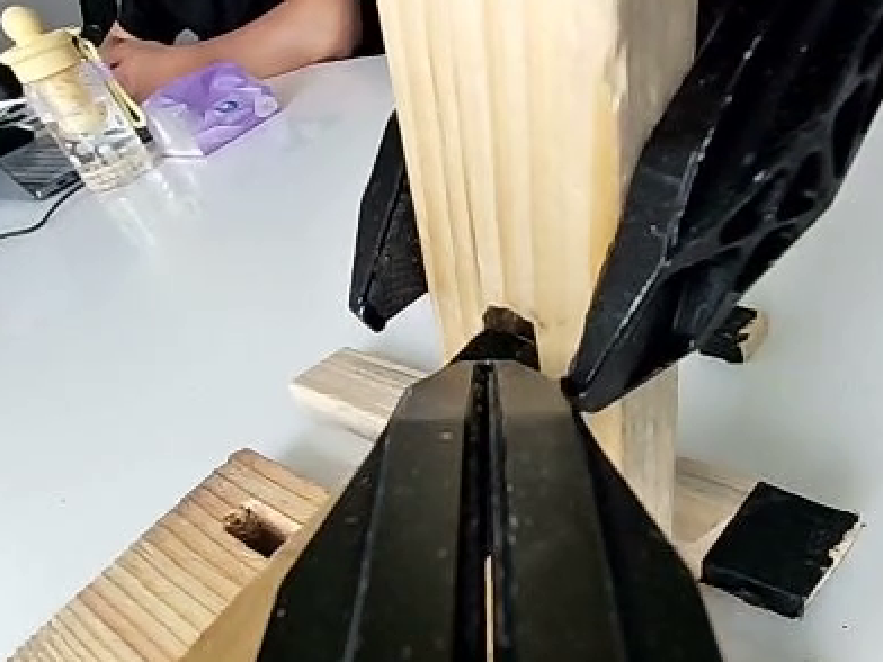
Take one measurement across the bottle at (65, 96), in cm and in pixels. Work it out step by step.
True size: about 8.3 cm
Opposite edges: (39, 116), (105, 68)
Apparent size = sqrt((105 - 39)^2 + (116 - 68)^2) = 82 px
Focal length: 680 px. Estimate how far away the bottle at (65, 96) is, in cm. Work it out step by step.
Depth = focal length * true size / apparent size = 680 * 8.3 / 82 = 68.8 cm
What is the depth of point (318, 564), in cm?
6.3
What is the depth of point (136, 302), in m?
0.492
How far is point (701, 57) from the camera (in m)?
0.106
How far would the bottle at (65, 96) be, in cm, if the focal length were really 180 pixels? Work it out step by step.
Depth = focal length * true size / apparent size = 180 * 8.3 / 82 = 18.2 cm
